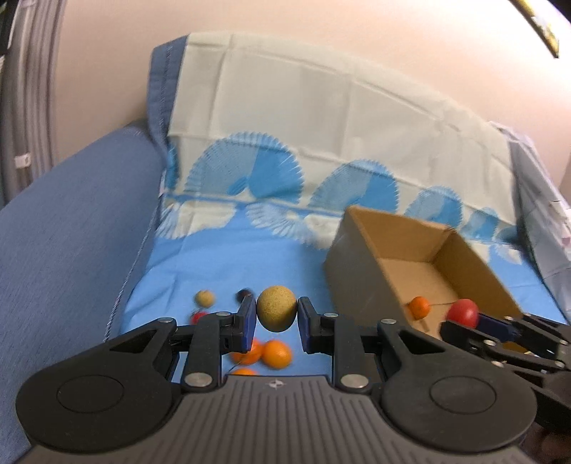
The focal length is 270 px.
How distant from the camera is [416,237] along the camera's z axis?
1.657ft

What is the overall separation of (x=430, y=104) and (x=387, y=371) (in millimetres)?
797

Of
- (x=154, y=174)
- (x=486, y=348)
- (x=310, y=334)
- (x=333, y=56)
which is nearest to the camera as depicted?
(x=310, y=334)

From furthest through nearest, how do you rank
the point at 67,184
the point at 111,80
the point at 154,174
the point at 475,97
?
the point at 475,97
the point at 111,80
the point at 154,174
the point at 67,184

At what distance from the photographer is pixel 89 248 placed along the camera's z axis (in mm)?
234

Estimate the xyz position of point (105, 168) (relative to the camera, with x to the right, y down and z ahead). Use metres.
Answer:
(-0.267, -0.110, 0.339)

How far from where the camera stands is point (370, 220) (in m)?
0.472

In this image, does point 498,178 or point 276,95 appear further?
point 498,178

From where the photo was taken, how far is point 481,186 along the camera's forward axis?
0.739 m

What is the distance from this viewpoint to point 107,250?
0.268 metres

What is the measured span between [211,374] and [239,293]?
0.340 meters

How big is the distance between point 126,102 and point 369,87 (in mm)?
688

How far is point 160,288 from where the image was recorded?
38.4cm

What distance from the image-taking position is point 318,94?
55.1 centimetres

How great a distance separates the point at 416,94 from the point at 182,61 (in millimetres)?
612

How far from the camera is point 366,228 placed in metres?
0.483

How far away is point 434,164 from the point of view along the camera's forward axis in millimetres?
677

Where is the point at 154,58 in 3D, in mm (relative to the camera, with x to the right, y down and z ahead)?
(-270, -395, 436)

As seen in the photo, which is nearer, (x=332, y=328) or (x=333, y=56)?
(x=332, y=328)

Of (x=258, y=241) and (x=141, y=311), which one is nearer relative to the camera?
(x=141, y=311)

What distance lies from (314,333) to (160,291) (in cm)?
34.3

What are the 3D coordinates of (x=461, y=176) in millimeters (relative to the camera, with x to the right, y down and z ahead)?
(609, -209, 708)

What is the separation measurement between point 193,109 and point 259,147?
174 millimetres
